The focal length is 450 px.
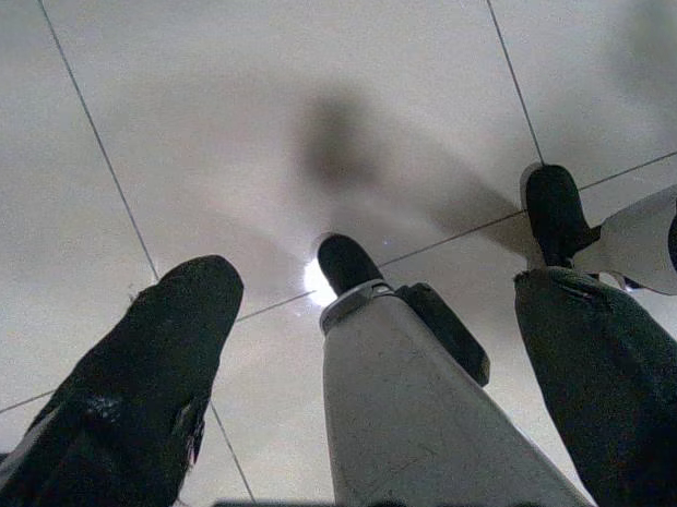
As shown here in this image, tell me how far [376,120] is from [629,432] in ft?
1.897

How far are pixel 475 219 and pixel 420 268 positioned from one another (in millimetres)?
102

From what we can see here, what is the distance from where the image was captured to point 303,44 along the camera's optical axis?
0.593 m

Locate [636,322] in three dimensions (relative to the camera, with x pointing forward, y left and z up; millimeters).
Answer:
(71, -48, -11)

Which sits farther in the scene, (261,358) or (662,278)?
(261,358)

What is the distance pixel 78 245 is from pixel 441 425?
617 millimetres

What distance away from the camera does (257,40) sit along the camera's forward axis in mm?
592

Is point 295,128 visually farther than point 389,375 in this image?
Yes

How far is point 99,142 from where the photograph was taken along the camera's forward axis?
597 mm

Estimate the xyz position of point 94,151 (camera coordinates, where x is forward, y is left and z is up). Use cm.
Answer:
(59.8, 32.7, 13.7)

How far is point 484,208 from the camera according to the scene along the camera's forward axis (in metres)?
0.618

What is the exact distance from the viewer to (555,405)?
8.7cm

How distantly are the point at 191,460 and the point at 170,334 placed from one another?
0.081ft

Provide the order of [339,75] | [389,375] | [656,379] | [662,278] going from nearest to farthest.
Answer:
[656,379]
[389,375]
[662,278]
[339,75]

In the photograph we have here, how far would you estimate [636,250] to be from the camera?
42.0 centimetres

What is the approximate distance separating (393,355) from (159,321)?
5.12 inches

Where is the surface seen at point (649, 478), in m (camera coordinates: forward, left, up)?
(0.064, -0.045, -0.033)

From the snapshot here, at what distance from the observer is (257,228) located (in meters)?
0.615

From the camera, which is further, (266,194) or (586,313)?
(266,194)

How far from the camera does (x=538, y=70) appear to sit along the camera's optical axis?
0.606 meters

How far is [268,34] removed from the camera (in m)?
0.591

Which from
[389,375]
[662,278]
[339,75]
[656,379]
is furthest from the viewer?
[339,75]

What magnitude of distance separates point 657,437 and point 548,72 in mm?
658
